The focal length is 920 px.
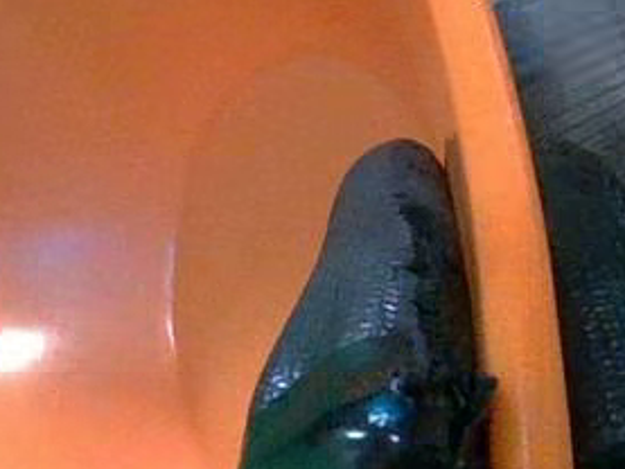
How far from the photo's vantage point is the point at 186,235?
0.598 ft

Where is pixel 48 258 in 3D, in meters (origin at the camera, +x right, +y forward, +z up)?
(-0.056, 0.203, -0.004)

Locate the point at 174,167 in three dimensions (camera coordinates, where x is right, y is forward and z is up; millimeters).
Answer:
(-26, 178, 13)

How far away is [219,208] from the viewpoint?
169 mm

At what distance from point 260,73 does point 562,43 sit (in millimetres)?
309

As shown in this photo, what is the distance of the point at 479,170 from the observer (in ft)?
0.22

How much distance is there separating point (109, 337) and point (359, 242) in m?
0.14

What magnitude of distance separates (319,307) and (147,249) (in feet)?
0.41

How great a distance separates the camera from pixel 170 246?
0.19 metres

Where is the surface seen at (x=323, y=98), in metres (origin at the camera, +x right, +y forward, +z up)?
(0.002, 0.129, 0.019)

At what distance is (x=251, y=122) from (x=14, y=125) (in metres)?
0.06

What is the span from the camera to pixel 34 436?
20.7cm

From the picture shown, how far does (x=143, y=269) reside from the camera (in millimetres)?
194

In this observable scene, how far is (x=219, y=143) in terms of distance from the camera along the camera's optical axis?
164mm

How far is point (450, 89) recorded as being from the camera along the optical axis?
0.07 metres

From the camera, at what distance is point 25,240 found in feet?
0.67
